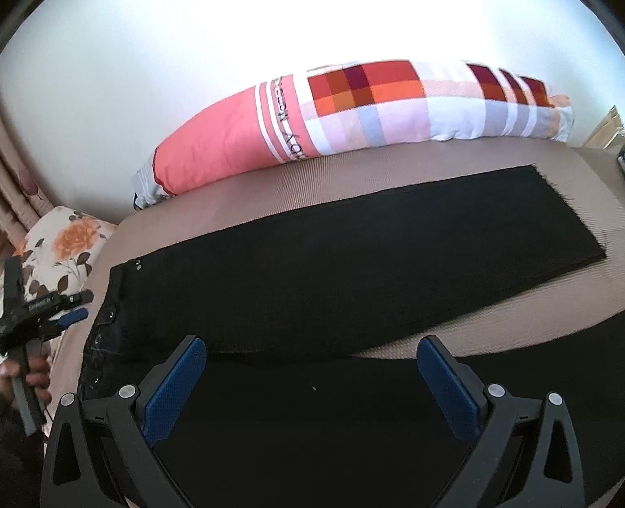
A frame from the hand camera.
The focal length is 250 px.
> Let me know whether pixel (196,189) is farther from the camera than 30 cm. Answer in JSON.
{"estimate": true}
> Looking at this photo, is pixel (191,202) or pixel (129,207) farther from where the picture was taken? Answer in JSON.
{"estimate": "pixel (129,207)"}
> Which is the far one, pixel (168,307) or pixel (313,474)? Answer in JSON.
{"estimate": "pixel (168,307)"}
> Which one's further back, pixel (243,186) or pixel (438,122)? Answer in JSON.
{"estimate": "pixel (243,186)"}
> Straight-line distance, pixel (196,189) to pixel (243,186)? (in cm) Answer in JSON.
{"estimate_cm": 14.6}
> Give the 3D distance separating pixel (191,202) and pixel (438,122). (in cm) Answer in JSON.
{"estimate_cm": 48.1}
